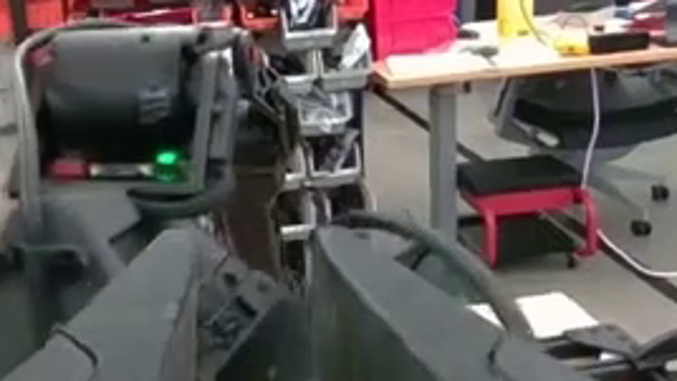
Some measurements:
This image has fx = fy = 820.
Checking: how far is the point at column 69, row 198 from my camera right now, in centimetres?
27.9

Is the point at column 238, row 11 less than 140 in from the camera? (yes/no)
yes

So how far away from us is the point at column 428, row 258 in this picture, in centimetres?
37.2

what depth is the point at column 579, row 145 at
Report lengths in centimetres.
294.9

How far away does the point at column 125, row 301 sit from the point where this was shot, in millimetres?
80

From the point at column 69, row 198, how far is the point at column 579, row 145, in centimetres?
281.6

